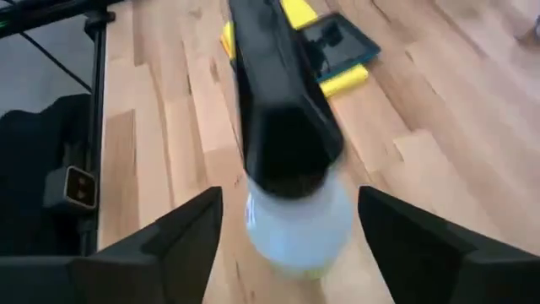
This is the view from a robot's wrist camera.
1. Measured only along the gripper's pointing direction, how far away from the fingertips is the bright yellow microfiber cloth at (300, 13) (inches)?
15.3 inches
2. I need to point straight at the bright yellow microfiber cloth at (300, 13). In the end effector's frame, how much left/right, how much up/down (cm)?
Right 3.9 centimeters, up 11.2 centimeters
